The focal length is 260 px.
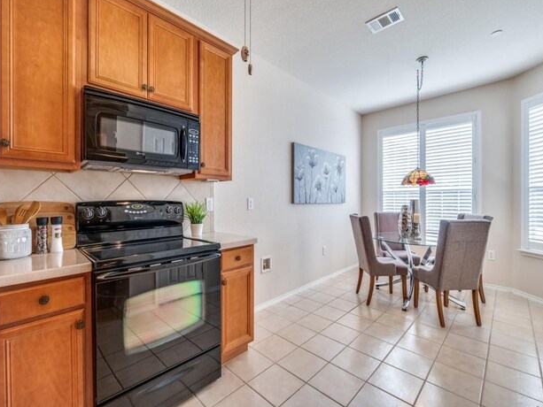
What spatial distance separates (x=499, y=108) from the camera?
3.42 meters

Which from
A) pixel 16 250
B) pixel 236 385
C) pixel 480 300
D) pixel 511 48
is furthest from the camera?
pixel 480 300

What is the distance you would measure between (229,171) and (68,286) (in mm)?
1329

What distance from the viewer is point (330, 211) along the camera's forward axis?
13.1 feet

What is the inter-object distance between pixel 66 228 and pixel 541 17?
394 centimetres

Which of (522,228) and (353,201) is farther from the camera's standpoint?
(353,201)

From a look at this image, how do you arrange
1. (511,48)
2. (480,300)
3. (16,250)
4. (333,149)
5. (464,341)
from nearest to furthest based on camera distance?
(16,250) → (464,341) → (511,48) → (480,300) → (333,149)

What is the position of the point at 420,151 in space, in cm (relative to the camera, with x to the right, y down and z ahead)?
(234, -81, 407)

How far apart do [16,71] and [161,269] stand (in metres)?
1.20

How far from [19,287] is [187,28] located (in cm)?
184

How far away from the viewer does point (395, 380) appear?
1.76 metres

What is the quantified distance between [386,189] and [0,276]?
464 centimetres

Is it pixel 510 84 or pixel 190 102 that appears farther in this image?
pixel 510 84

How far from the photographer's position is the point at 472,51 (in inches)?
106

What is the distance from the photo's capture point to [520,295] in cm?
322

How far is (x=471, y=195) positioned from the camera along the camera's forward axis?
3.63m

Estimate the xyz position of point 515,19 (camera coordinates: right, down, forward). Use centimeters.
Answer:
(206, -156, 219)

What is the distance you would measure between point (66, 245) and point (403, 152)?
447 centimetres

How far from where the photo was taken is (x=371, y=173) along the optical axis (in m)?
4.68

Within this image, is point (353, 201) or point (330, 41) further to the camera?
point (353, 201)

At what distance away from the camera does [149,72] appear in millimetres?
1710

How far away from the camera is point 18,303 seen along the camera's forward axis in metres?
1.08

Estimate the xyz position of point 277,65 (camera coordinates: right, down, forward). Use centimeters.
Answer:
(7, -160, 299)
